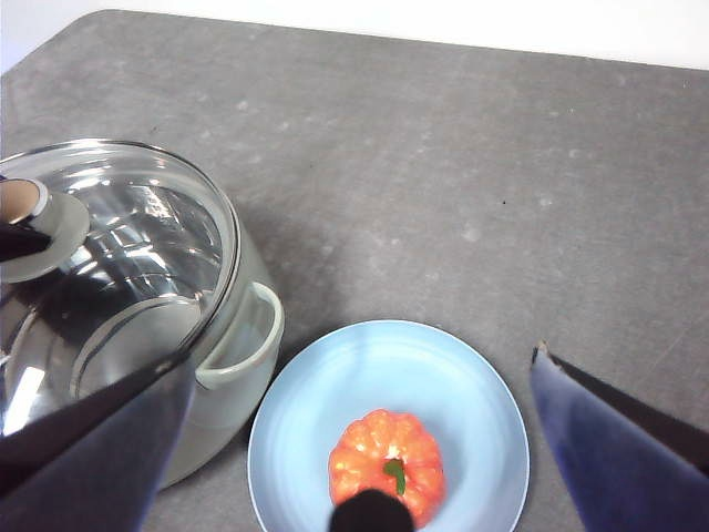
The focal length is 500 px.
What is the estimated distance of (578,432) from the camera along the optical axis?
107 mm

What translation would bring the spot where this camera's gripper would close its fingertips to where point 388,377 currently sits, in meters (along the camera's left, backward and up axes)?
(-0.021, -0.279, -0.068)

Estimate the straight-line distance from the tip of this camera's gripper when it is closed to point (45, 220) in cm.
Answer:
26.5

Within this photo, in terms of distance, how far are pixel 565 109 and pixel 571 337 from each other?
0.311m

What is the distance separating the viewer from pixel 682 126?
55.9cm

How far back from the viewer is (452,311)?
44.7 cm

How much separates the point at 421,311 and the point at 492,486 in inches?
6.05

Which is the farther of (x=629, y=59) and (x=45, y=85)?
(x=45, y=85)

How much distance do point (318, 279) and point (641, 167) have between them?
0.358 m

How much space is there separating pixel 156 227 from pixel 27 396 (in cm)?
16.1

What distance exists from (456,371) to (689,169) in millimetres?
342

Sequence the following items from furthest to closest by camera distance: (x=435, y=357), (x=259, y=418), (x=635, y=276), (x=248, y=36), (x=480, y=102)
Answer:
1. (x=248, y=36)
2. (x=480, y=102)
3. (x=635, y=276)
4. (x=435, y=357)
5. (x=259, y=418)

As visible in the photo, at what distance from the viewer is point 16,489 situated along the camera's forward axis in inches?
2.74

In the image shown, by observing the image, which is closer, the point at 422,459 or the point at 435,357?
the point at 422,459

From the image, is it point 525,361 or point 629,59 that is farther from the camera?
point 629,59

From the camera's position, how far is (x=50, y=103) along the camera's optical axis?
0.720 meters

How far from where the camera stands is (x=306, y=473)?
14.66 inches

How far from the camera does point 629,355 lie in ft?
1.330

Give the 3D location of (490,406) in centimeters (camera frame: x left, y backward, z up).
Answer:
(-9.7, -38.2, -10.8)

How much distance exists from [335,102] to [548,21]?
295mm

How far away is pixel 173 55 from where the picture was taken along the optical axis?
30.19 inches

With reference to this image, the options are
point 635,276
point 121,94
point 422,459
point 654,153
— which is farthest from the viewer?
point 121,94

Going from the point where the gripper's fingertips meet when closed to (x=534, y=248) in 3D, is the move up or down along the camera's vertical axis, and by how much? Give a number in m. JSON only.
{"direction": "up", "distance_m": 0.041}

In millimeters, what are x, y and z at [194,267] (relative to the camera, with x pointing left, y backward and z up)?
(150, -443, -3)

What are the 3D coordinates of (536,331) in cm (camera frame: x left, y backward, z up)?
(-14.7, -42.6, -5.7)

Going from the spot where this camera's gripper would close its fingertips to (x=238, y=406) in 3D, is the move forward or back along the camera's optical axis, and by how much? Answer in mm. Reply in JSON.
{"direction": "forward", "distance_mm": 223}

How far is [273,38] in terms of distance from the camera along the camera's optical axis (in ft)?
2.530
